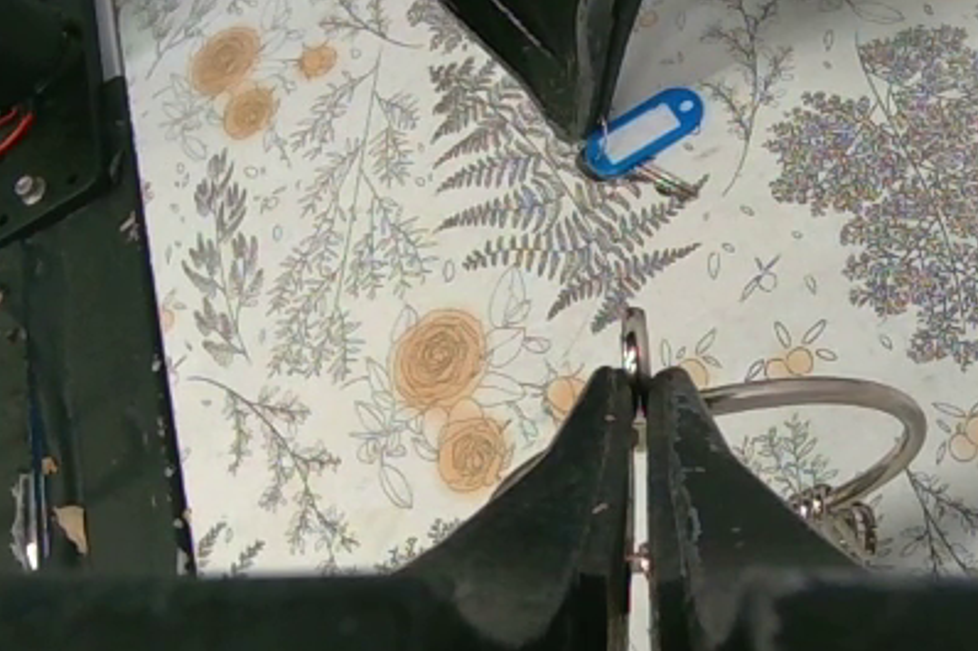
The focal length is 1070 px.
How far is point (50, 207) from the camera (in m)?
0.491
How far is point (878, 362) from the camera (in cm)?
33.8
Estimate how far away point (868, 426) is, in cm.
33.1
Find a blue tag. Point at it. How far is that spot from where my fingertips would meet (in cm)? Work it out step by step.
Where the fingertips would meet: at (640, 391), depth ≈ 14.9 cm
Blue tag: at (662, 119), depth ≈ 40.7 cm
Forward = object depth − fingertip depth = 40.7 − 14.9 = 25.8 cm
Right of the fingertips ≈ 0.7 cm
Down from the fingertips ≈ -7.2 cm
Total distance = √(forward² + right² + down²) = √(25.8² + 0.7² + (-7.2)²) = 26.8 cm
